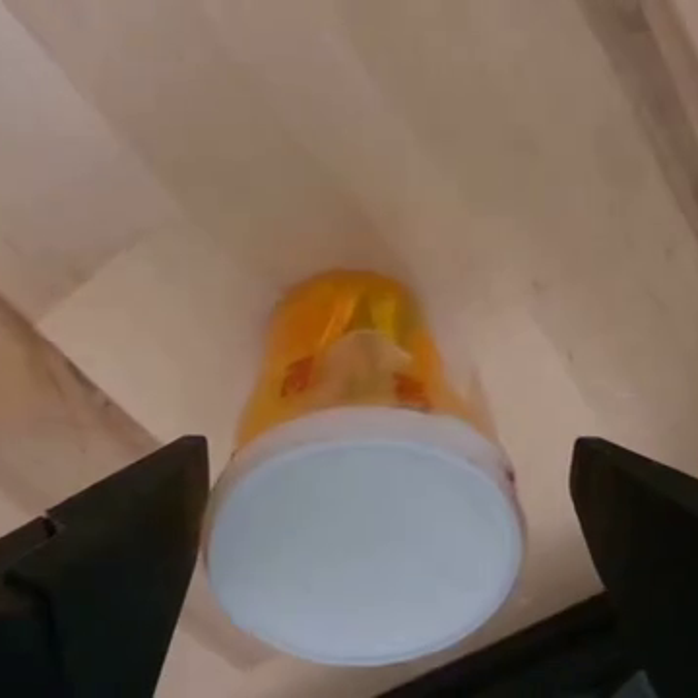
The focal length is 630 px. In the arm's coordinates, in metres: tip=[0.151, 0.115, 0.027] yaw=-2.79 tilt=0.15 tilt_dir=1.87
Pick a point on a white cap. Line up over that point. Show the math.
White cap: at (363, 514)
Going straight down, the gripper lands at: (398, 459)
Offset right in the picture: about -0.007 m
Offset up in the picture: about 0.007 m (measured in the arm's xy plane; from this camera angle, the point appears below the landing spot)
Picture right, in the arm's axes = (cos(yaw), sin(yaw)) = (cos(-2.79), sin(-2.79)) = (-0.939, -0.344)
Picture up, in the arm's axes = (-sin(yaw), cos(yaw)) = (0.344, -0.939)
Move = offset right * picture right + offset up * picture up = -0.007 * (-0.939, -0.344) + 0.007 * (0.344, -0.939) = (0.009, -0.004) m
Target = tip + move = (0.151, 0.115) + (0.009, -0.004) = (0.160, 0.111) m
Length of the move = sqrt(0.009^2 + (-0.004)^2) = 0.010 m
Lined up already (within 0.02 m)? 0.010 < 0.02, so yes
